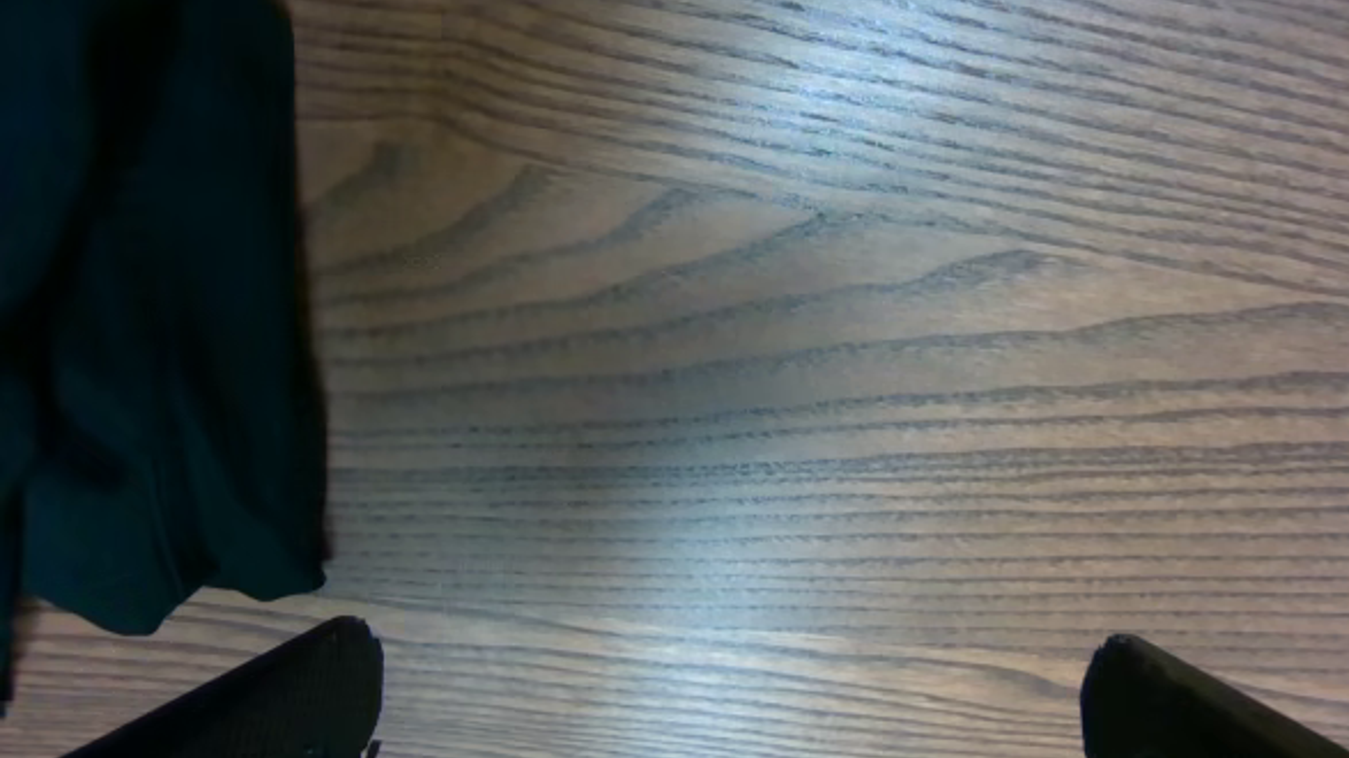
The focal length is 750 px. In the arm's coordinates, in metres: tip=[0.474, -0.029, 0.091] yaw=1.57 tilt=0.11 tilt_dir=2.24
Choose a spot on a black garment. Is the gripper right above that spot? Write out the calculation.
Black garment: at (162, 416)
Spot straight below the gripper: (700, 389)
Offset right in the image ≈ -0.110 m
Offset up in the image ≈ 0.006 m (as if seen from straight overhead; perspective puts the point's pixel below the landing spot)
Image right, in the arm's axes = (cos(yaw), sin(yaw)) = (cos(1.57), sin(1.57)) = (0.001, 1.000)
Image up, in the arm's axes = (-sin(yaw), cos(yaw)) = (-1.000, 0.001)
Move = offset right × image right + offset up × image up = -0.110 × (0.001, 1.000) + 0.006 × (-1.000, 0.001) = (-0.006, -0.110) m
New position = tip + move = (0.474, -0.029) + (-0.006, -0.110) = (0.468, -0.139) m
Distance to move = √((-0.006)² + (-0.110)²) = 0.110 m
Lined up (within 0.02 m)? 0.110 ≥ 0.02, so no
